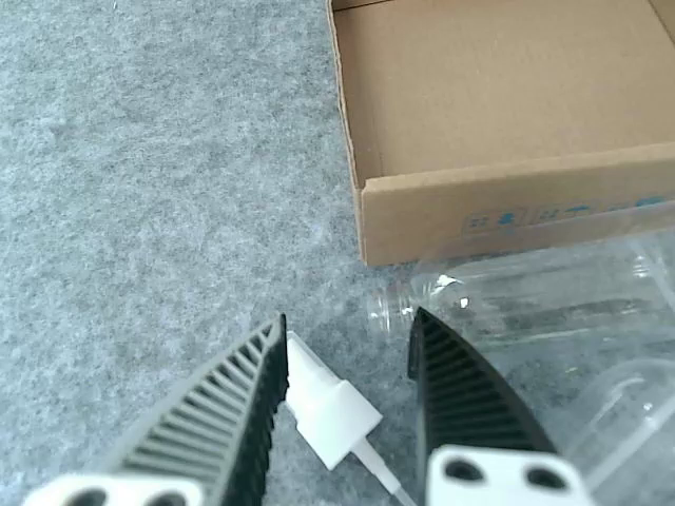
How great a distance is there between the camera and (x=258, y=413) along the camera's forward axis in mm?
93

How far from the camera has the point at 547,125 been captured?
0.680 feet

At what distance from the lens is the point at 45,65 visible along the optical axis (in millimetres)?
249

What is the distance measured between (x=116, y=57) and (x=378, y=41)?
13.4 centimetres

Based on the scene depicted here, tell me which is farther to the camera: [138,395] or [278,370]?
[138,395]

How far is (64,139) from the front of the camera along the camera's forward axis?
23.1 centimetres

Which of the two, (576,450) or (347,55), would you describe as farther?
(347,55)

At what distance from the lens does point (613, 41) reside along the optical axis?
8.61 inches

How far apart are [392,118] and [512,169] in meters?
0.089

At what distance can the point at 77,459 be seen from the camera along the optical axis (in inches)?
6.92

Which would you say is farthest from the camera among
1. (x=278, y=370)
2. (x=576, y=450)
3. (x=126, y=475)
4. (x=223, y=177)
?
(x=223, y=177)

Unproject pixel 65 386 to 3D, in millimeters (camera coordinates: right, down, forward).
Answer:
(-105, 50, 186)

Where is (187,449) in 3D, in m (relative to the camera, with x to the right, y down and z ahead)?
(-0.025, 0.032, 0.080)

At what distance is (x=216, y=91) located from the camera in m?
0.228

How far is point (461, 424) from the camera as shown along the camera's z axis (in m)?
0.085

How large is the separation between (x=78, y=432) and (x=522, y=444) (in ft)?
0.541

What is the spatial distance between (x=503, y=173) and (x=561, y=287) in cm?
6.1

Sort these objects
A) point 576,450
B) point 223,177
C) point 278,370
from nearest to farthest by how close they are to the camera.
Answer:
point 278,370 < point 576,450 < point 223,177

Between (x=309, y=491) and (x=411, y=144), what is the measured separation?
0.145 metres

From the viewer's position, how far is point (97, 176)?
22.2cm

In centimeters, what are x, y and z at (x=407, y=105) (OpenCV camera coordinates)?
(3.3, -6.9, 21.9)

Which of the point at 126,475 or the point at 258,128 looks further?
the point at 258,128

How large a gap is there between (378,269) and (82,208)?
5.42 inches
